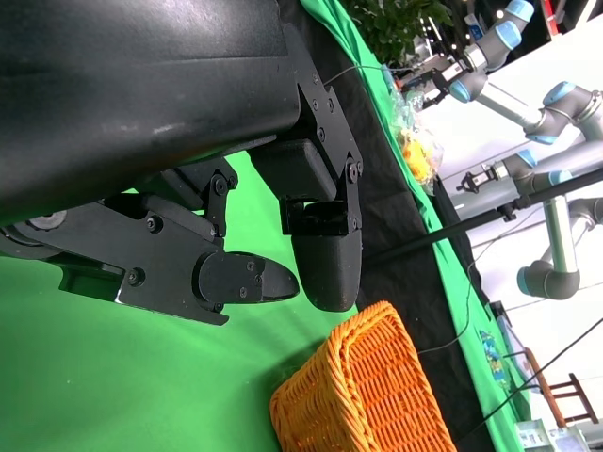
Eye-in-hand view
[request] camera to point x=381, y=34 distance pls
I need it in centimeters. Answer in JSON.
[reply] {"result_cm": 353.0}
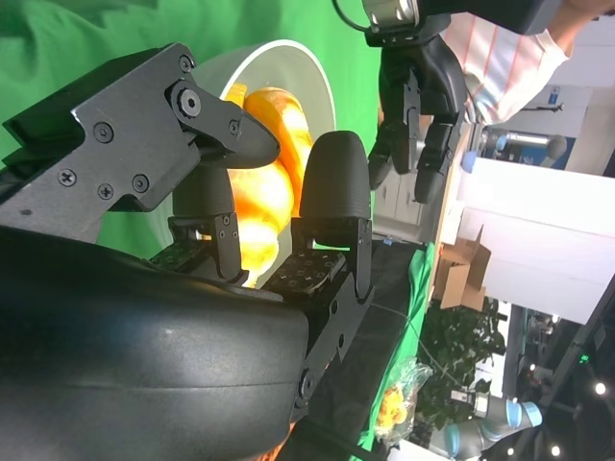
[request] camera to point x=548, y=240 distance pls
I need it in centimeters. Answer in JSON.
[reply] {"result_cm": 238.2}
